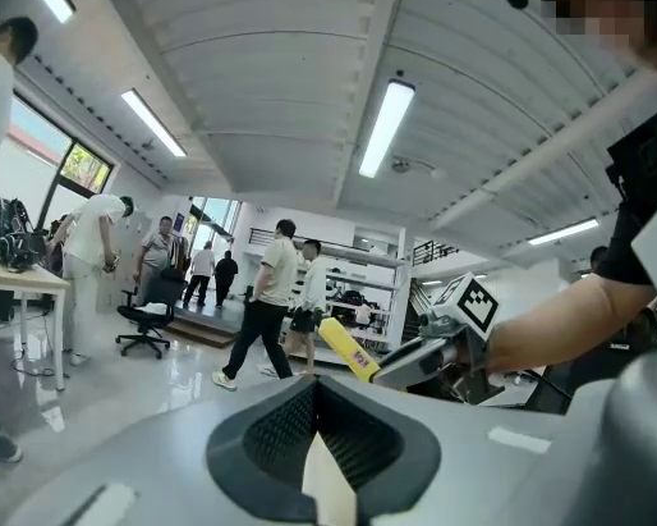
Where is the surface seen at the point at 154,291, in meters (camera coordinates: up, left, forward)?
(-0.327, 2.258, 1.941)

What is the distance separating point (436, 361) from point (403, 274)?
11.316 feet

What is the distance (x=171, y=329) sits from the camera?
242.2 centimetres

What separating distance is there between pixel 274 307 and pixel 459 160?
2723 millimetres

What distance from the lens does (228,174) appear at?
2.986 m

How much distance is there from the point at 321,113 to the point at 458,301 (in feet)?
7.566

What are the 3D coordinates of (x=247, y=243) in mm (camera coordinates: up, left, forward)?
(571, 2297, 5218)

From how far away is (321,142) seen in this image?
2235mm

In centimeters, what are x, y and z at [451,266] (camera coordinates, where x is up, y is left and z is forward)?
(-6.4, -354.9, 509.8)

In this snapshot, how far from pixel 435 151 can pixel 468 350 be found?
257.5cm

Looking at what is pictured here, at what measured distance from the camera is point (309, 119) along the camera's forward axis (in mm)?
1908

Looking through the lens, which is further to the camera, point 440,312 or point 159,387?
point 159,387

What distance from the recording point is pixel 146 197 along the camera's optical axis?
3.058 meters

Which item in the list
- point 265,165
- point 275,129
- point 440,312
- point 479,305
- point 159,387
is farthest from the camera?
point 265,165

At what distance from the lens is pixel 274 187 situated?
11.281 feet

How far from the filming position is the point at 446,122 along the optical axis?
1.598 meters

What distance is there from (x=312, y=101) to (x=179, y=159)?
2.741 m

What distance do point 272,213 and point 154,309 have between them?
4240 millimetres

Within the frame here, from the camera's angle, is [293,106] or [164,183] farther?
[164,183]

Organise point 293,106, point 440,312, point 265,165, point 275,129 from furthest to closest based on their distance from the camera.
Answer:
point 265,165
point 275,129
point 293,106
point 440,312

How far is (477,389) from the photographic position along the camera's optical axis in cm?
20.5

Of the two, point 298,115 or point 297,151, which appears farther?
point 297,151

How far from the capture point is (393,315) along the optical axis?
327.8 centimetres
